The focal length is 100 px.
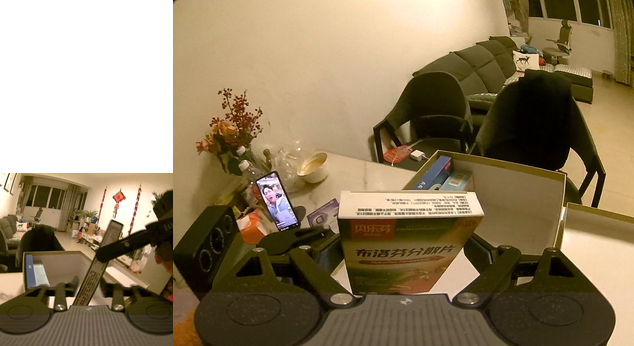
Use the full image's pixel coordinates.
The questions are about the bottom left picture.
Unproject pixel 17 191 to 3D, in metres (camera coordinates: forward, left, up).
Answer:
(2.124, 2.361, 2.255)

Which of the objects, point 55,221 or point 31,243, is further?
point 55,221

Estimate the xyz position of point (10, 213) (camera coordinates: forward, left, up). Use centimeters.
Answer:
(205.6, 228.0, 132.5)

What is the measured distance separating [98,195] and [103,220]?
995 mm

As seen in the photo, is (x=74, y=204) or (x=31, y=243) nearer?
(x=31, y=243)

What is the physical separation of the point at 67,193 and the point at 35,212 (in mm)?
1615

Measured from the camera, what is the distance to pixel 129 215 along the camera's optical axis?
2051mm

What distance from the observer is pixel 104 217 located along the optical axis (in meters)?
2.741

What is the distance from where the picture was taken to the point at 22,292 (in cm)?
24.9

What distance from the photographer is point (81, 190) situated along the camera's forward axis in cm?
365.4

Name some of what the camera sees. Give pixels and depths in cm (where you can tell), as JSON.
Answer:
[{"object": "light blue carton", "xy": [40, 274]}, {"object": "dark blue carton", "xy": [29, 271], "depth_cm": 20.3}]

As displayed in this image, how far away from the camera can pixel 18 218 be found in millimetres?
2508

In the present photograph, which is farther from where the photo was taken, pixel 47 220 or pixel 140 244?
pixel 47 220

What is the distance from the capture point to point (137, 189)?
1703mm

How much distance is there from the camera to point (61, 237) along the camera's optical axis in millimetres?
3751

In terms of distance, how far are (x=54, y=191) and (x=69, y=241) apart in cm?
251.7

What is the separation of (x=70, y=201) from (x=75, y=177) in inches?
53.93

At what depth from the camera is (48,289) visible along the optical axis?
0.087 m
